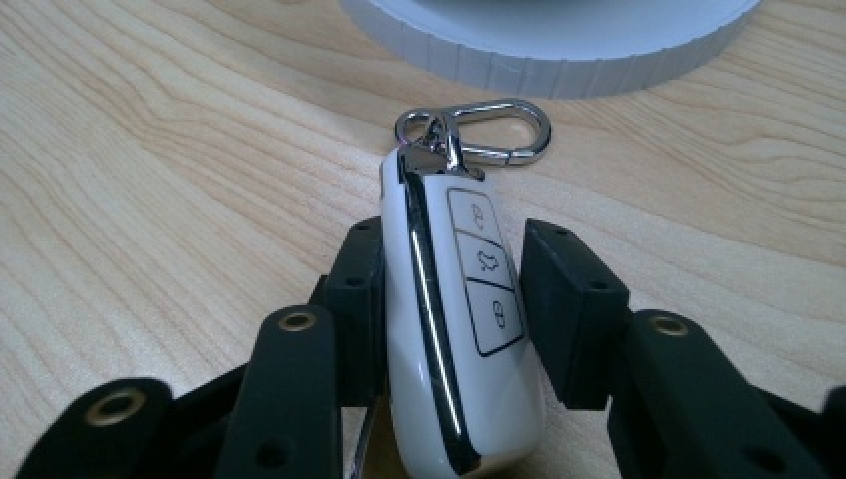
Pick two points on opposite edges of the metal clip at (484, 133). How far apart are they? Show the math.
Real size ≈ 4.5 cm
Edge pixels: (400, 142), (549, 127)
Size in pixels = sqrt((549 - 400)^2 + (142 - 127)^2) = 150 px
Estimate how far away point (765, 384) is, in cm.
10.2
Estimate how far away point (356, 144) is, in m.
0.132
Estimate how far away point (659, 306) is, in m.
0.110
